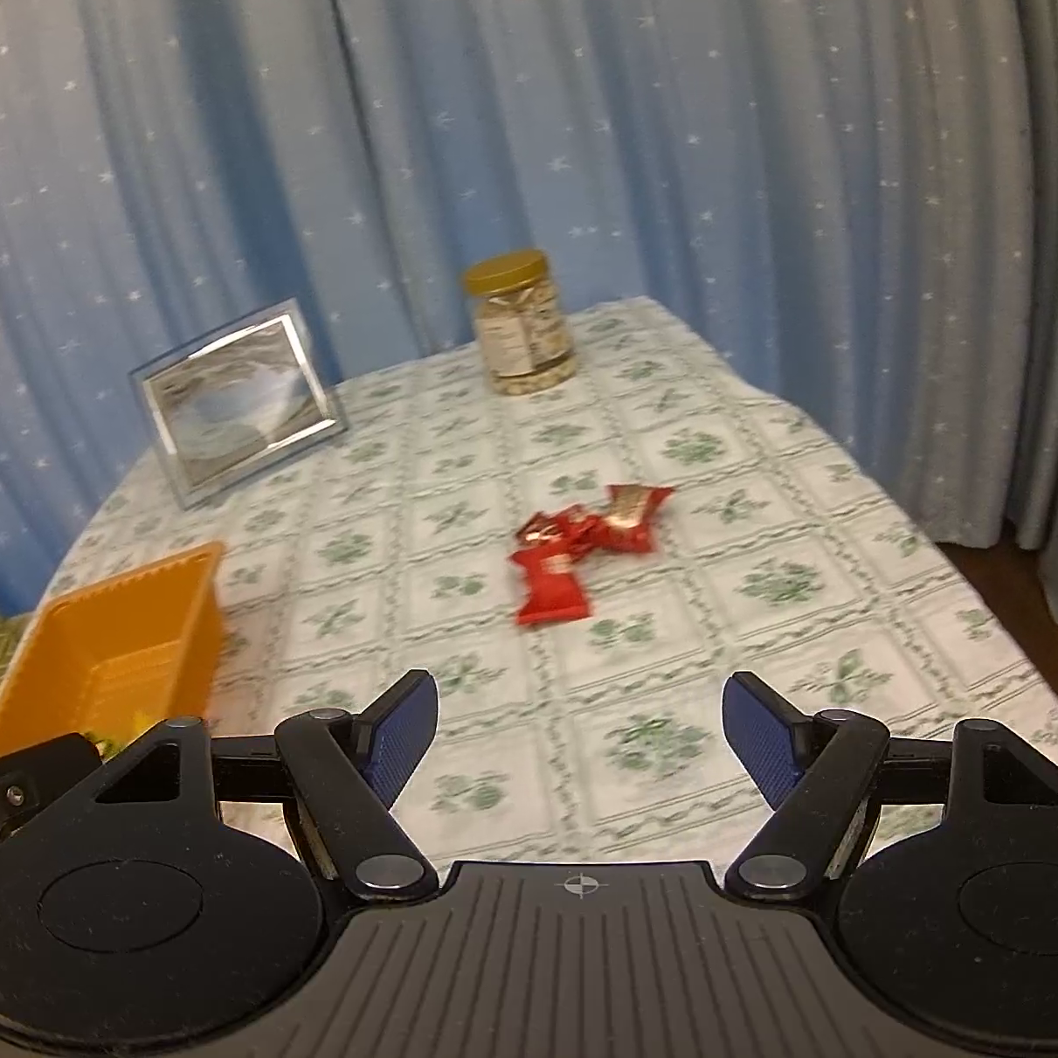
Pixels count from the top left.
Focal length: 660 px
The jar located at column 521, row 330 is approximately 9.2 centimetres in width.
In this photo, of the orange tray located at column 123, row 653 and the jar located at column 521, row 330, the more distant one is the jar.
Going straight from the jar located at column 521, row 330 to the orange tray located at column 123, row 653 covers 50.5 centimetres.
